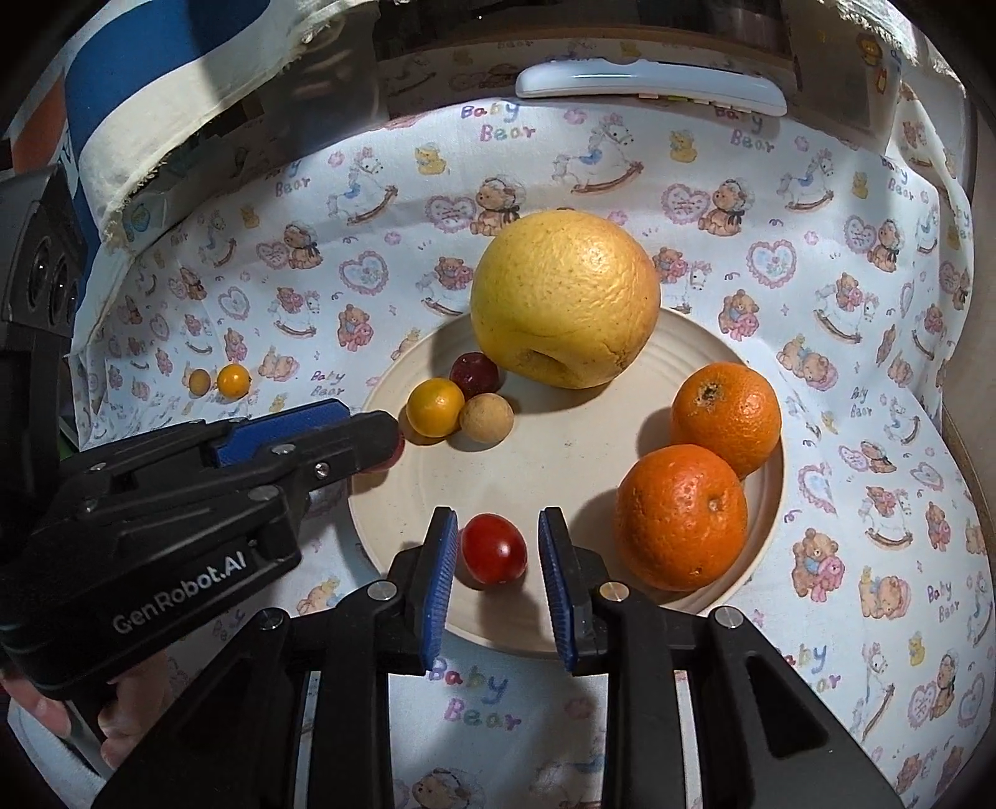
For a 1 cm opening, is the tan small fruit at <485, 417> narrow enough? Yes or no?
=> no
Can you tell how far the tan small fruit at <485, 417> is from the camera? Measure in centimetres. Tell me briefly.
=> 17.2 cm or so.
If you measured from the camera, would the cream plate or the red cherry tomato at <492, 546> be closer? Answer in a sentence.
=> The closer one is the red cherry tomato.
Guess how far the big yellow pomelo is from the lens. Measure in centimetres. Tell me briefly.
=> Maybe 14.0 cm.
